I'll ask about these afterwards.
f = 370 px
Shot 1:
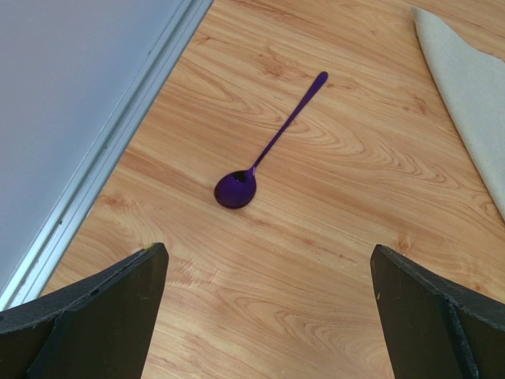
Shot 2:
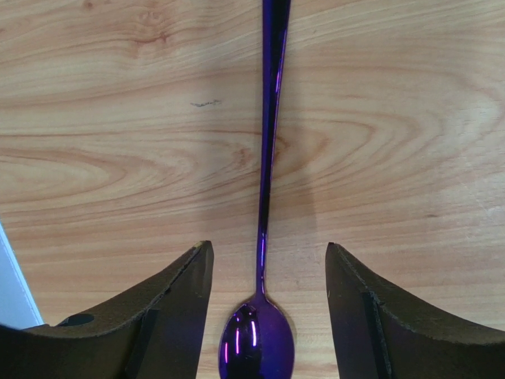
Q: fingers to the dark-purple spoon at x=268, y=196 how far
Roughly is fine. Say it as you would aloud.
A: twenty-nine millimetres
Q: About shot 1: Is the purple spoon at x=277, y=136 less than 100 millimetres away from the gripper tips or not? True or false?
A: false
